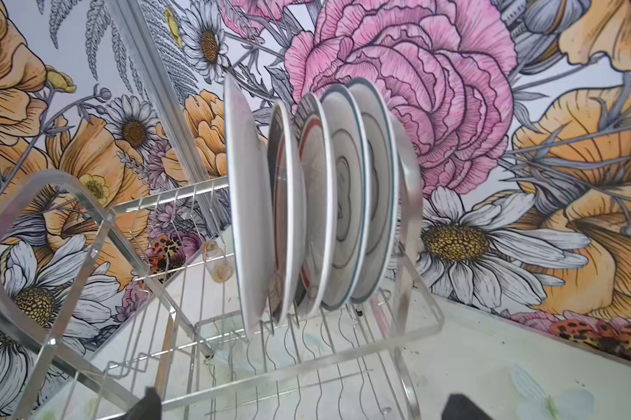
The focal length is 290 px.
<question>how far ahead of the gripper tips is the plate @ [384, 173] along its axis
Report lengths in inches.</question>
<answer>4.9</answer>
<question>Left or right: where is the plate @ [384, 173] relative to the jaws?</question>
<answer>right</answer>
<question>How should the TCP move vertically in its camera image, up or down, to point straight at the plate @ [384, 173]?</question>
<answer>up</answer>
